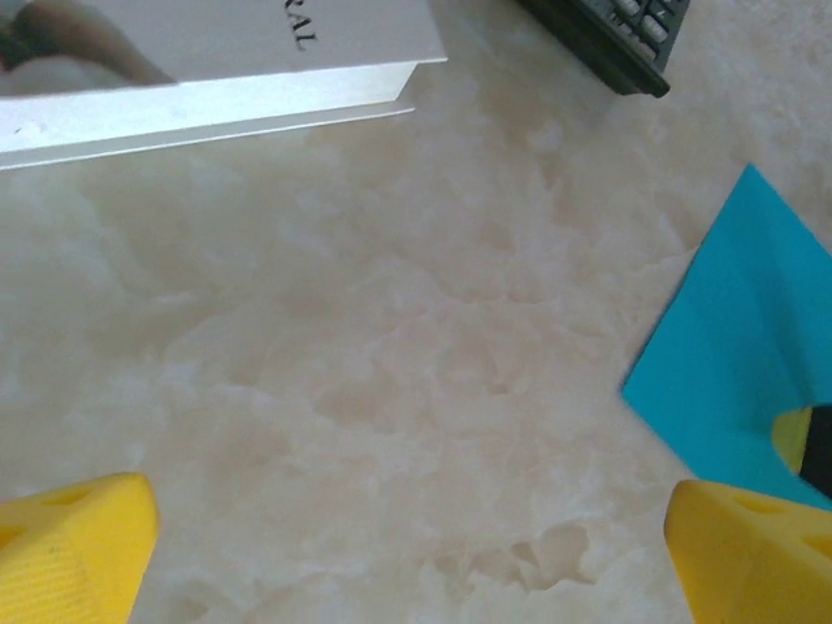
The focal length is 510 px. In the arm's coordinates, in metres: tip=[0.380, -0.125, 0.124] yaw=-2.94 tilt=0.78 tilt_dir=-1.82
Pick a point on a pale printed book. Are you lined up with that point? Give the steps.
Pale printed book: at (105, 77)
Spot straight below the gripper: (295, 468)
Offset right in the image ≈ -0.073 m
Offset up in the image ≈ 0.118 m
Image right, in the arm's axes = (cos(yaw), sin(yaw)) = (cos(-2.94), sin(-2.94)) = (-0.980, -0.200)
Image up, in the arm's axes = (-sin(yaw), cos(yaw)) = (0.200, -0.980)
Move = offset right × image right + offset up × image up = -0.073 × (-0.980, -0.200) + 0.118 × (0.200, -0.980) = (0.095, -0.101) m
Goal = tip + move = (0.380, -0.125) + (0.095, -0.101) = (0.475, -0.226) m
Length of the move = √(0.095² + (-0.101)²) = 0.139 m
Lined up (within 0.02 m)? 0.139 ≥ 0.02, so no
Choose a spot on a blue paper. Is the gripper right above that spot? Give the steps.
Blue paper: at (737, 354)
Spot straight below the gripper: (295, 468)
Offset right in the image ≈ 0.246 m
Offset up in the image ≈ 0.058 m
Image right, in the arm's axes = (cos(yaw), sin(yaw)) = (cos(-2.94), sin(-2.94)) = (-0.980, -0.200)
Image up, in the arm's axes = (-sin(yaw), cos(yaw)) = (0.200, -0.980)
Move = offset right × image right + offset up × image up = 0.246 × (-0.980, -0.200) + 0.058 × (0.200, -0.980) = (-0.229, -0.106) m
Goal = tip + move = (0.380, -0.125) + (-0.229, -0.106) = (0.151, -0.231) m
Length of the move = √((-0.229)² + (-0.106)²) = 0.252 m
Lined up (within 0.02 m)? 0.252 ≥ 0.02, so no
